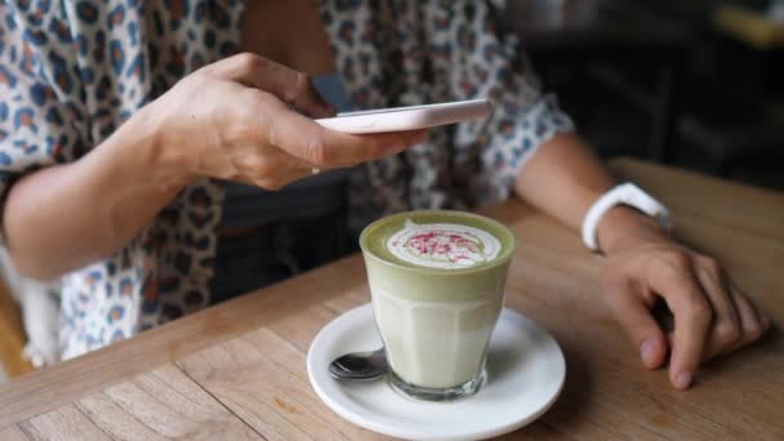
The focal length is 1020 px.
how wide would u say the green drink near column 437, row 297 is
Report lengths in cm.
Probably around 7.4 cm.

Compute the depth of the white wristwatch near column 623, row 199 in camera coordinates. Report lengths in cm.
Close to 77.3 cm.

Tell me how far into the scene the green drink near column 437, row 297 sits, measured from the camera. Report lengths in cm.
Roughly 55.3 cm from the viewpoint.

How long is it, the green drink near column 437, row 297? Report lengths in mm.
I'd guess 105 mm.

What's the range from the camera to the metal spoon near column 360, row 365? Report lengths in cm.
Close to 58.9 cm.

